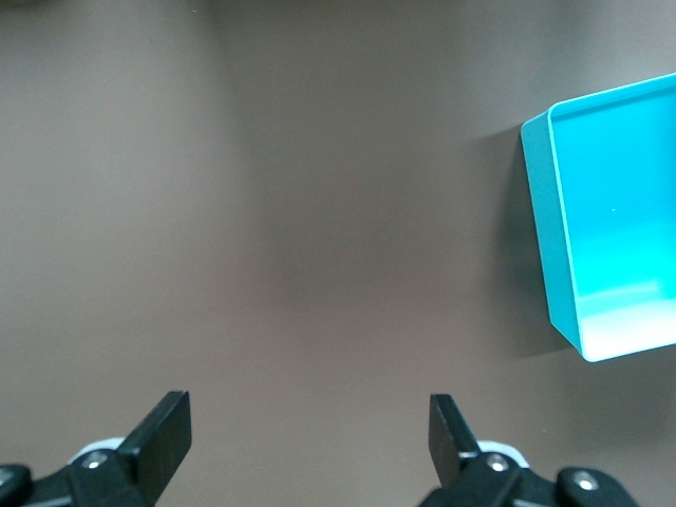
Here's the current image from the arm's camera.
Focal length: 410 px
- Looking at this photo, what's the depth of the blue box @ column 543, row 210 in mm?
- 537 mm
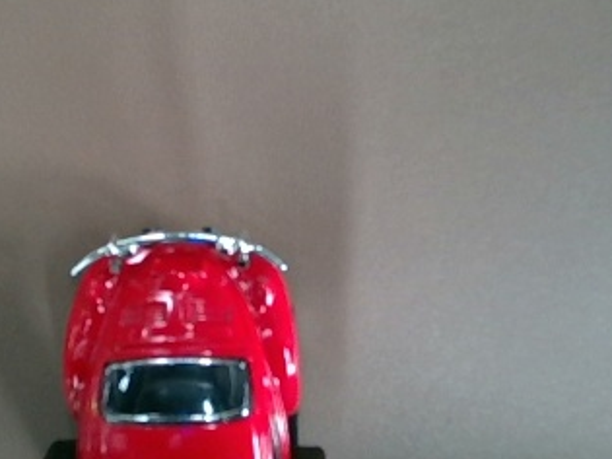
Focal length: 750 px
- Looking at this photo, what's the depth of the surface at column 288, row 454 in mm?
- 139 mm
